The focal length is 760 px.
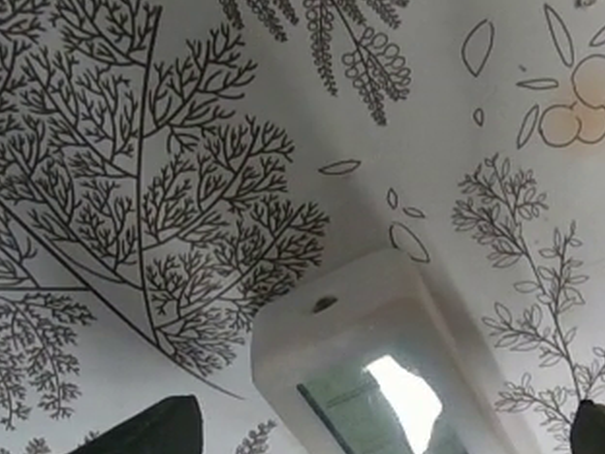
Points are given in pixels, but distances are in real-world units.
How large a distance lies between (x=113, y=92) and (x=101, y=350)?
0.054 m

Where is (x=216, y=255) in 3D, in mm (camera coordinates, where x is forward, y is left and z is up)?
(149, 16, -6)

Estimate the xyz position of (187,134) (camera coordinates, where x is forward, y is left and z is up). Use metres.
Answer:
(0.138, 0.020, 0.016)

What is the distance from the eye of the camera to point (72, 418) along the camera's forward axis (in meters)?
0.166

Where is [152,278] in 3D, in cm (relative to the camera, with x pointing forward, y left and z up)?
(15.1, 2.9, -1.0)

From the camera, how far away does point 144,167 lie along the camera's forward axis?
0.461 ft

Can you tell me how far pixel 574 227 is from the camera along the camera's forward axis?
148 mm

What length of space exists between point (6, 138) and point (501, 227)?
90 mm

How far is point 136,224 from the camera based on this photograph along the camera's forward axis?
5.73 inches

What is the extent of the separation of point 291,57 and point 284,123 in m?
0.011

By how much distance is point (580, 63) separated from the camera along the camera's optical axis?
13.3cm

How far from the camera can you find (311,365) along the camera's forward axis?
137mm

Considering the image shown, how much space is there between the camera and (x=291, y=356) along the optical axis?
0.450 feet

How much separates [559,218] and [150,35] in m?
0.081

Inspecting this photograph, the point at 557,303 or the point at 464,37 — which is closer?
the point at 464,37

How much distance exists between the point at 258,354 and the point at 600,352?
0.078m

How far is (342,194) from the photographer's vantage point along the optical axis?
0.144 m

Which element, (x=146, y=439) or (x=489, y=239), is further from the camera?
(x=489, y=239)

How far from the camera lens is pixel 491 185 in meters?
0.143

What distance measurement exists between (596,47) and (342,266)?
0.061 m

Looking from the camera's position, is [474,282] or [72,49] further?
[474,282]
